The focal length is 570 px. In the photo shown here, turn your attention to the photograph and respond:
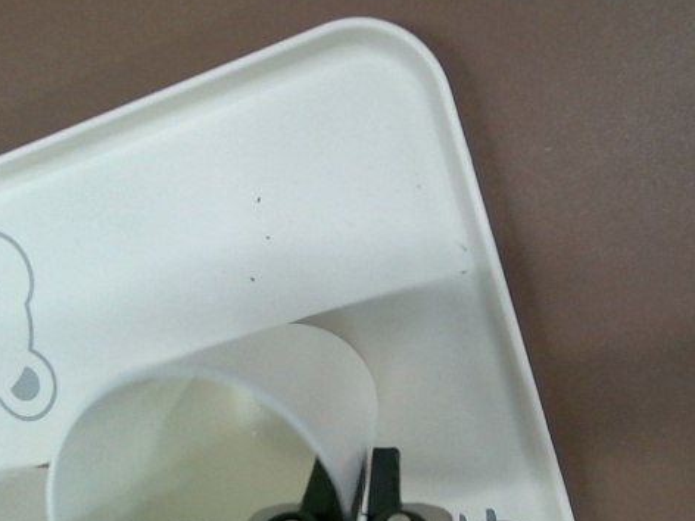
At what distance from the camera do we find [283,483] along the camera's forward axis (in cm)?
19.6

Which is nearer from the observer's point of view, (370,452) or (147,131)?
(370,452)

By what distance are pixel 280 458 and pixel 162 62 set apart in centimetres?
15.4

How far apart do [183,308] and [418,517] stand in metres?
0.140

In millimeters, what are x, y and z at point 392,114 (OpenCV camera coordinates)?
(16, -51, 197)

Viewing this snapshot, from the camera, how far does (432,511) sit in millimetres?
133

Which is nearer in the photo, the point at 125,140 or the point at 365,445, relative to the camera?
the point at 365,445

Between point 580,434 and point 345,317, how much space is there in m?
0.093

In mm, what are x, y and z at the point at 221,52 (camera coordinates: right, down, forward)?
(-46, -77, 216)

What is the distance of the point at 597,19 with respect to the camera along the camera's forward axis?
0.179 metres

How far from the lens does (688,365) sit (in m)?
0.179

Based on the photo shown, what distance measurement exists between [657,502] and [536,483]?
0.041 m

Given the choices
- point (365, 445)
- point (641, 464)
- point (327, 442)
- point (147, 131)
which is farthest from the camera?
point (147, 131)

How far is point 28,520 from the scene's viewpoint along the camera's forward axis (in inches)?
9.25

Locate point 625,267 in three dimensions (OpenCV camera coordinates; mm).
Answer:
(92, 2, 182)

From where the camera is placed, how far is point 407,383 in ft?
0.669

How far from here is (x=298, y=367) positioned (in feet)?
0.516

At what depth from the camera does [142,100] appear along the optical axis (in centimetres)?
21.7

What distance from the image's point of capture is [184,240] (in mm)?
225

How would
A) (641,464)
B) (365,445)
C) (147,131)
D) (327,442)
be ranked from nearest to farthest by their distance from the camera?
(327,442), (365,445), (641,464), (147,131)

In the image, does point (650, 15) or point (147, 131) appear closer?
point (650, 15)

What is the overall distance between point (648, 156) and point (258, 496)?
0.170 metres

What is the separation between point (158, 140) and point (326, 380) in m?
0.122
